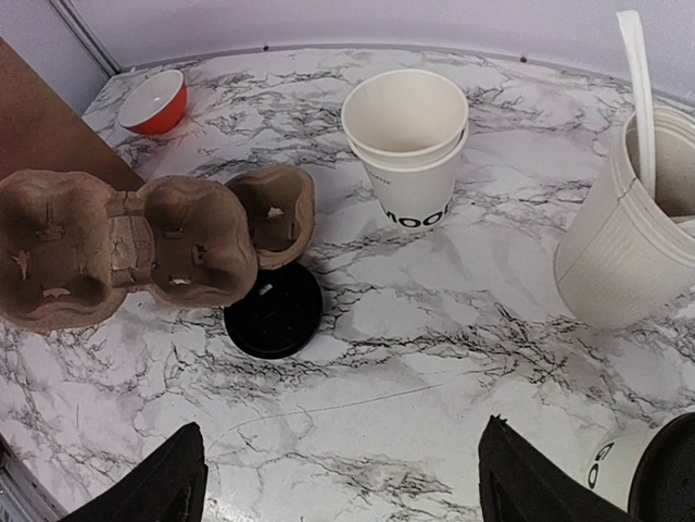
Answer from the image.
I want to know how far the spot at [67, 383] is from the camera.
Approximately 14.1 in
I want to know how far the spot at [91, 269] is from the camera.
Approximately 7.9 in
I want to know how far the spot at [332, 400] is from the camera.
Approximately 11.5 in
